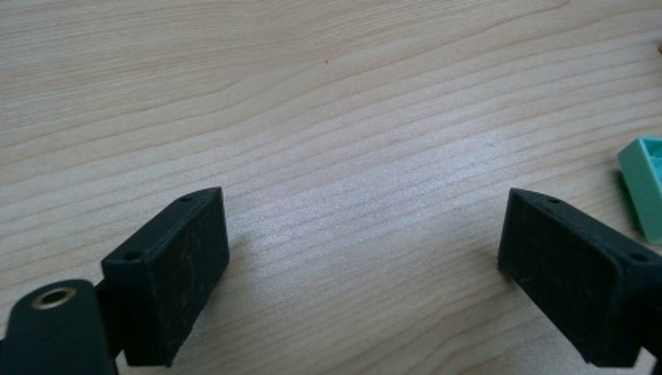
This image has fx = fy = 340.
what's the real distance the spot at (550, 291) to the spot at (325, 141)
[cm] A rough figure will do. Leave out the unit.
8
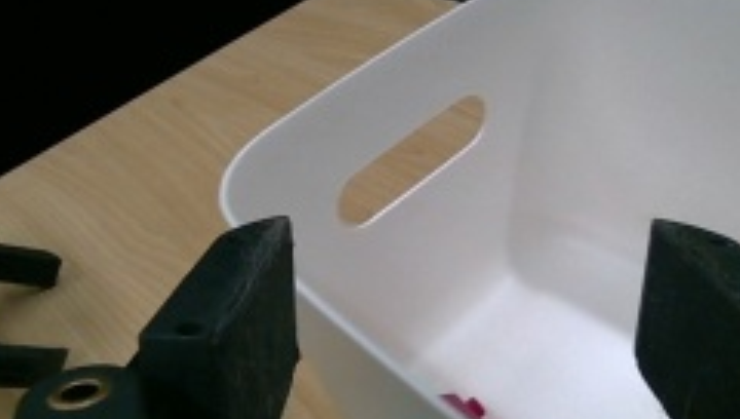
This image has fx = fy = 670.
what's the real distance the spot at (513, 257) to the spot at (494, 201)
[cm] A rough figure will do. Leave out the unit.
4
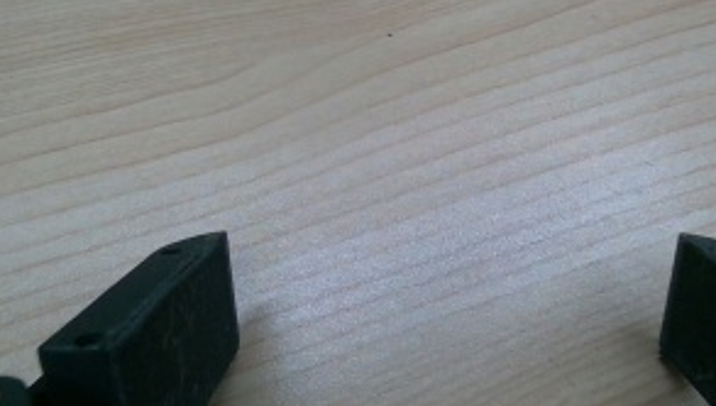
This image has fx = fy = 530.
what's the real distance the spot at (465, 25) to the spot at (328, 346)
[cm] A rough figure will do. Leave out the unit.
9
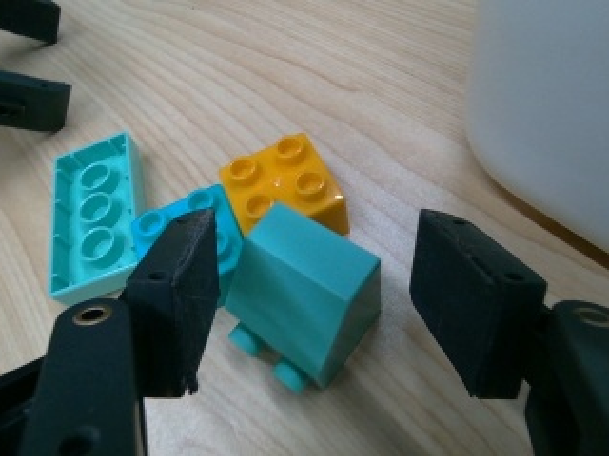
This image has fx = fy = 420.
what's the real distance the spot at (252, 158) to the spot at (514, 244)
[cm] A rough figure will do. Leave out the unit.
8
